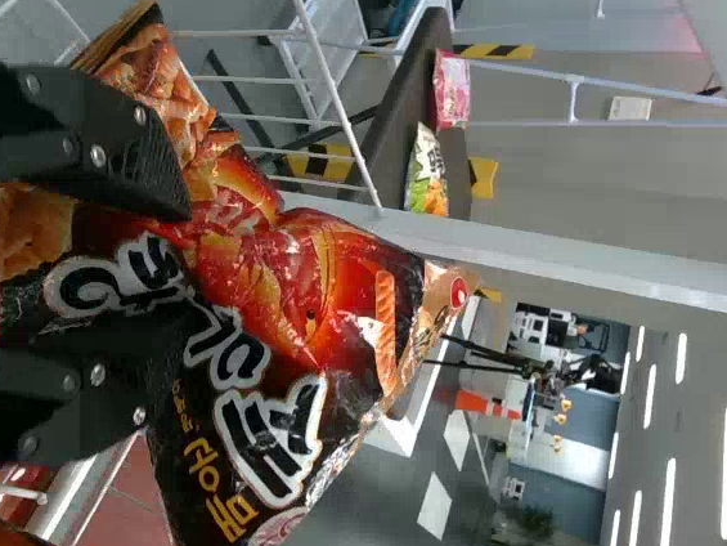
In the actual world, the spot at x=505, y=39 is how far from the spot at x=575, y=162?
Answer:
~76.8 cm
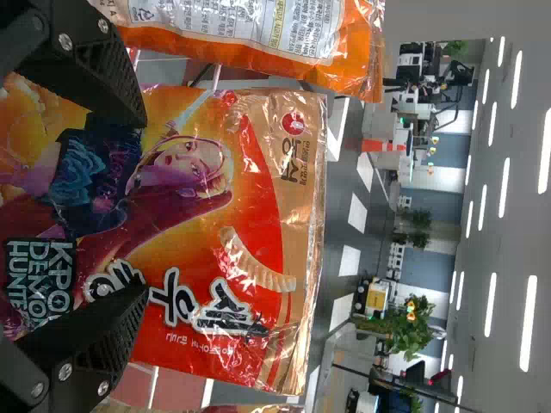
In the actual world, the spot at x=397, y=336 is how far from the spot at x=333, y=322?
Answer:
~175.4 cm
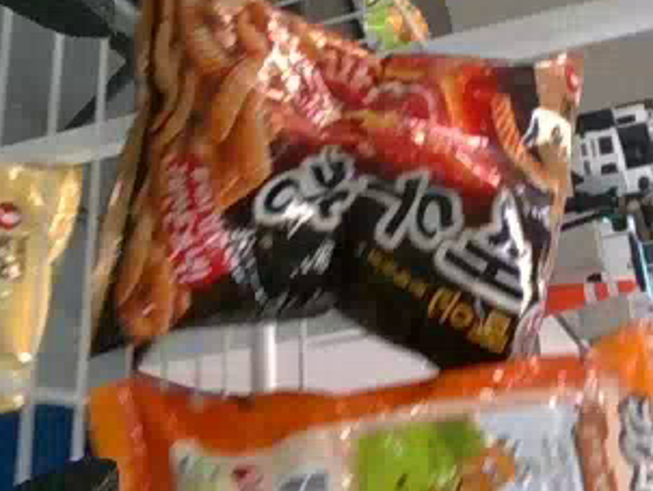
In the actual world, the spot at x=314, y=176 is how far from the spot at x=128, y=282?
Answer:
~7.7 cm
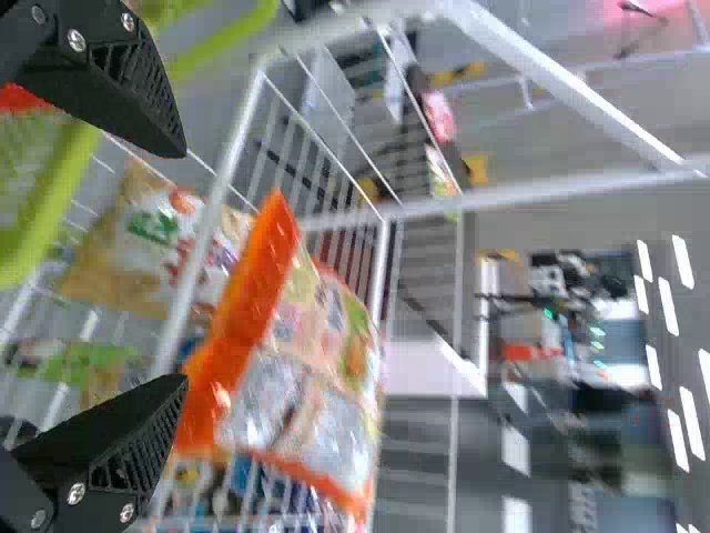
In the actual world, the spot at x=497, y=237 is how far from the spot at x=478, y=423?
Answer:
~307.9 cm
